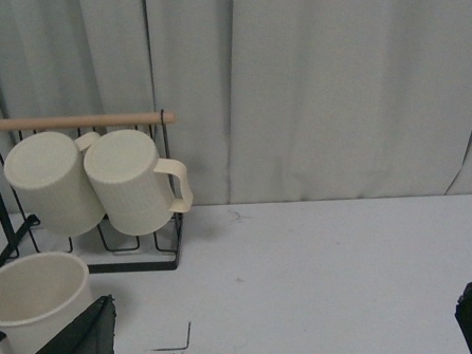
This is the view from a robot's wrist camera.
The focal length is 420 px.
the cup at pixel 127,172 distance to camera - 415 mm
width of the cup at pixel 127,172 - 88 mm
